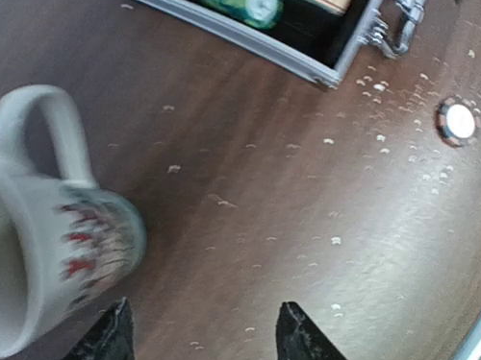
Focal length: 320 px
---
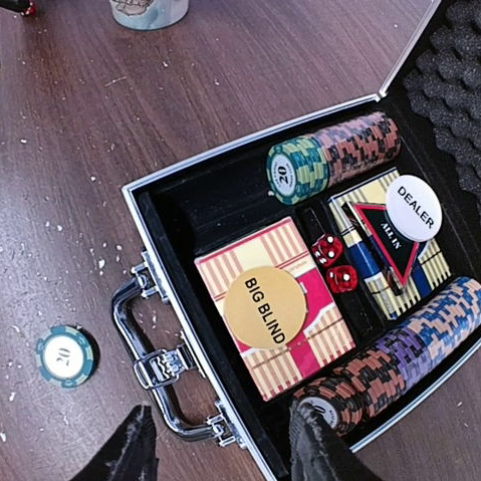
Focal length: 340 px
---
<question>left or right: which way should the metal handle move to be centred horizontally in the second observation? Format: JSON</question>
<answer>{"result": "right"}</answer>
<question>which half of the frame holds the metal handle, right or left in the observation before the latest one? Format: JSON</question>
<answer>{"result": "right"}</answer>
